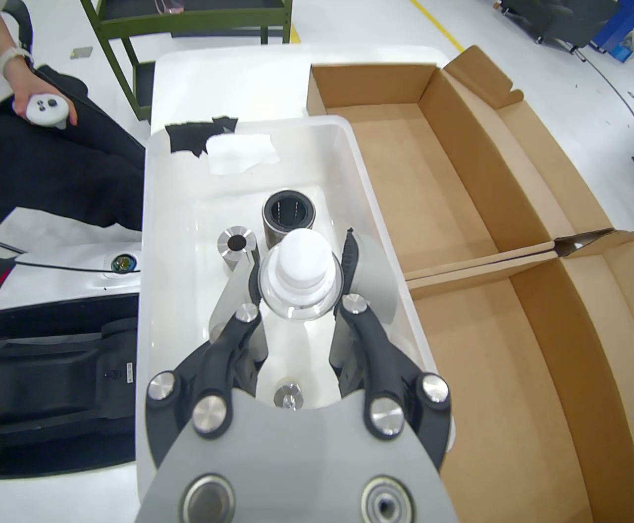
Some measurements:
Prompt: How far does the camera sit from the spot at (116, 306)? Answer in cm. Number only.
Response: 48.9

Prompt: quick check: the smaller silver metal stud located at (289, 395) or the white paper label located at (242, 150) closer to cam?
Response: smaller silver metal stud

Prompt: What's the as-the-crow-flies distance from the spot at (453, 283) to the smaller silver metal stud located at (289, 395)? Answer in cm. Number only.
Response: 18.7

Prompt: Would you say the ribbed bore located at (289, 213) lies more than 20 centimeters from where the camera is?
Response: Yes.

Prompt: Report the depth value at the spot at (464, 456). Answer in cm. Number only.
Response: 21.6

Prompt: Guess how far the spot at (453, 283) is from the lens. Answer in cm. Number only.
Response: 23.3

